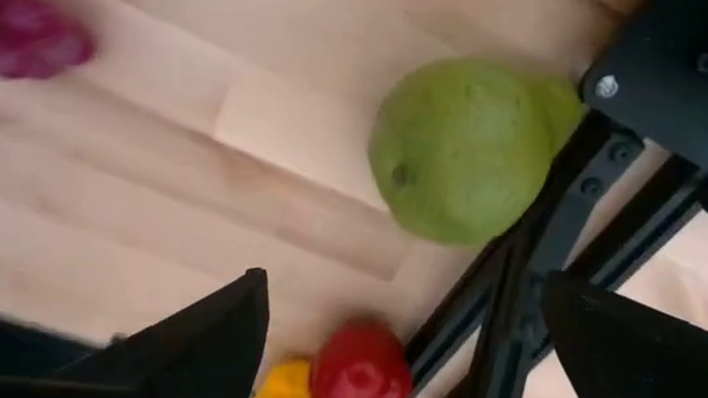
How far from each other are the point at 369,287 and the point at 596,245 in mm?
140

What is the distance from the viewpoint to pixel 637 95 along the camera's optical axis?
187 mm

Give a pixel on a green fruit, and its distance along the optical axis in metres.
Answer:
(467, 149), 0.163 metres

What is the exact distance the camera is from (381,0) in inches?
7.54

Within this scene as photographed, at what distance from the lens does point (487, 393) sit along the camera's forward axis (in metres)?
0.196

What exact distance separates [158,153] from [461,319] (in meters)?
0.205

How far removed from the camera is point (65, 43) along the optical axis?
7.64 inches

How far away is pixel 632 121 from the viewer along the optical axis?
193mm

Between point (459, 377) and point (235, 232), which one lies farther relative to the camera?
point (459, 377)

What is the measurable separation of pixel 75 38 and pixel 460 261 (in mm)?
226

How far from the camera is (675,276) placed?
0.266m

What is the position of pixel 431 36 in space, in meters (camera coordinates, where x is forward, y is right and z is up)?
(0.198, 0.035, 0.073)

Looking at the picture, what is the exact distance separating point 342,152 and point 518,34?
0.328 feet

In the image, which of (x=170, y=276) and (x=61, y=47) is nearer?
(x=61, y=47)

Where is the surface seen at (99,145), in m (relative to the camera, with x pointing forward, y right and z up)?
(0.235, -0.134, 0.028)

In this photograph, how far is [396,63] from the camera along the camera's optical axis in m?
0.205

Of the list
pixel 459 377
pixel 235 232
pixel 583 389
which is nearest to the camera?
pixel 583 389

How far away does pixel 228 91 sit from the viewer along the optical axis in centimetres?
21.6
